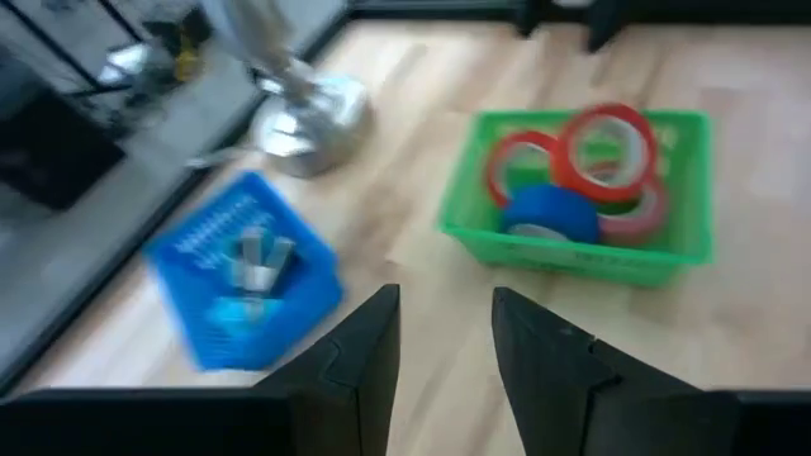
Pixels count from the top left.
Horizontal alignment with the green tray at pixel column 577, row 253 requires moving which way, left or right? Right.
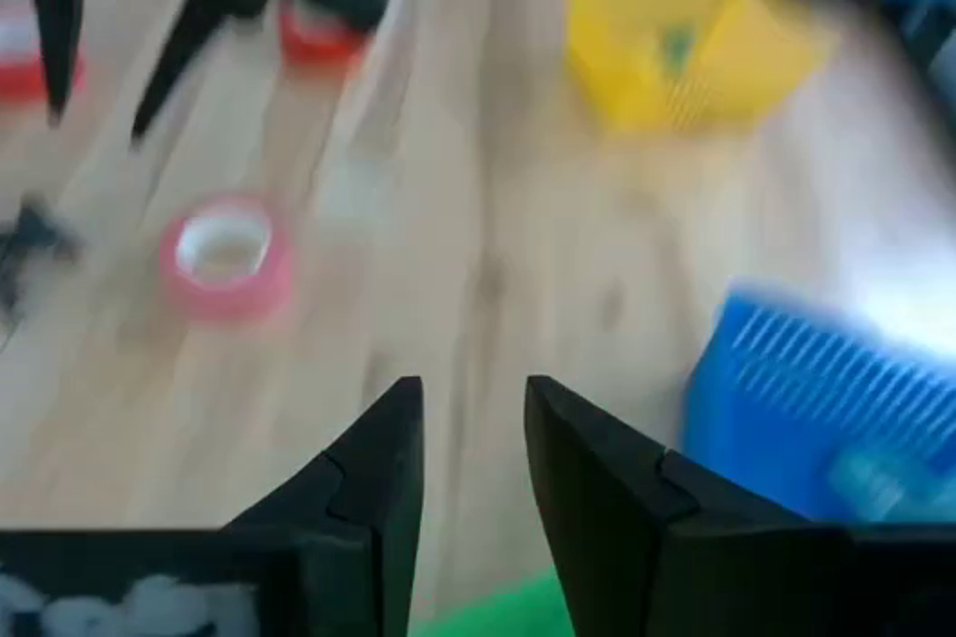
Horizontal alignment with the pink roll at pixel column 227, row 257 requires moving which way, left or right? Left.
